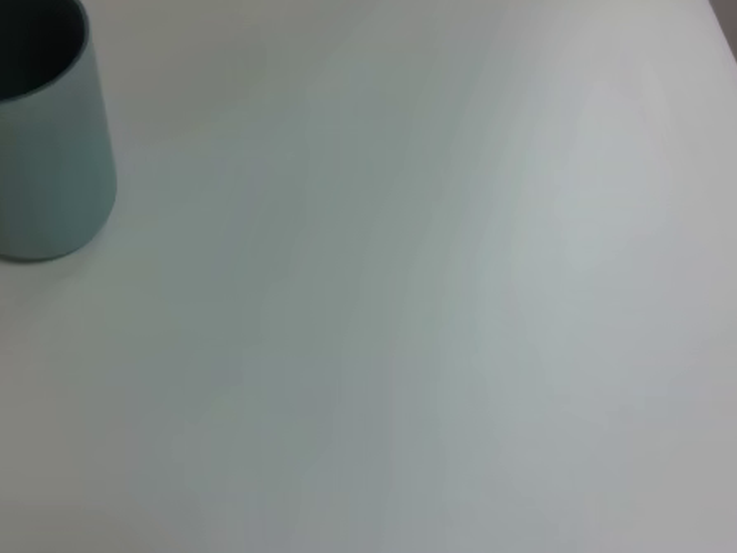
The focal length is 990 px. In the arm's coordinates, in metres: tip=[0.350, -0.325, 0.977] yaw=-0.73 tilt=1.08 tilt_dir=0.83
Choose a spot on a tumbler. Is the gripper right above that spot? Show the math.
Tumbler: at (5, 106)
Where the gripper would land: below the picture
Offset right in the picture ≈ -0.096 m
Offset up in the picture ≈ 0.181 m
Picture right, in the arm's axes = (cos(yaw), sin(yaw)) = (cos(-0.73), sin(-0.73)) = (0.745, -0.667)
Picture up, in the arm's axes = (-sin(yaw), cos(yaw)) = (0.667, 0.745)
Move = offset right × picture right + offset up × picture up = -0.096 × (0.745, -0.667) + 0.181 × (0.667, 0.745) = (0.049, 0.199) m
New position = tip + move = (0.350, -0.325) + (0.049, 0.199) = (0.399, -0.126) m
Length of the move = √(0.049² + 0.199²) = 0.205 m
Lined up (within 0.02 m)? 0.205 ≥ 0.02, so no
